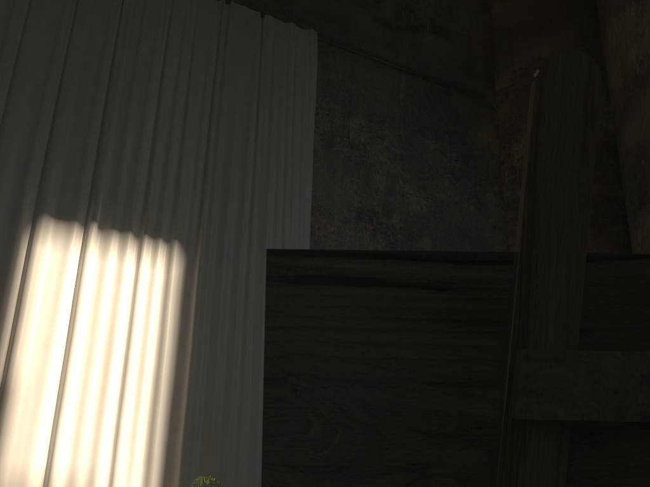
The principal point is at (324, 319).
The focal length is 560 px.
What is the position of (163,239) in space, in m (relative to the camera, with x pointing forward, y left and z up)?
(7.36, 2.13, 1.05)

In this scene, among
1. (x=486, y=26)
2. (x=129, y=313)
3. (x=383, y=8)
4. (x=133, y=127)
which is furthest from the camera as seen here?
(x=486, y=26)

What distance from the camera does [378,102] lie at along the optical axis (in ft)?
32.1

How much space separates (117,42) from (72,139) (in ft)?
5.51

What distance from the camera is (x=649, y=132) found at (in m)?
7.77

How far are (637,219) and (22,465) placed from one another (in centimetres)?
864

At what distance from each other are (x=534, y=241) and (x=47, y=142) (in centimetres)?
796

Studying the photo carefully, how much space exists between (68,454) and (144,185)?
3.56 meters

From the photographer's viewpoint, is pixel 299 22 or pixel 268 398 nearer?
pixel 268 398

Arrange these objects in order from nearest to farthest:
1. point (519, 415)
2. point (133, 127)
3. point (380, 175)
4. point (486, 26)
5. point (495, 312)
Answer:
point (519, 415) → point (495, 312) → point (133, 127) → point (380, 175) → point (486, 26)

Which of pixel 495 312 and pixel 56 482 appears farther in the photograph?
pixel 56 482

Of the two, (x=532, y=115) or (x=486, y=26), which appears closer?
(x=532, y=115)

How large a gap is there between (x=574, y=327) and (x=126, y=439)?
6781mm

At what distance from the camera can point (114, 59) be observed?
7.69 m

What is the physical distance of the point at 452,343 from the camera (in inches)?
15.9

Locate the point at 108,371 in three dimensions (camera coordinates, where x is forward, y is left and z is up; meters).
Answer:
(6.64, 2.57, -0.62)

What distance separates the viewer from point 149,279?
23.4 ft

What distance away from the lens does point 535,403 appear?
38 cm

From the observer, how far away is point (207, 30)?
27.8ft

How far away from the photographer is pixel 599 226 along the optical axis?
9.63m

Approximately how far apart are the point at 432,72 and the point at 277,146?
13.2 ft

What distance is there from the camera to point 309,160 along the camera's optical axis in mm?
8671

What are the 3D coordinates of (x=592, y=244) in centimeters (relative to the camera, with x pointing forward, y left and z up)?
(955, -458, 128)
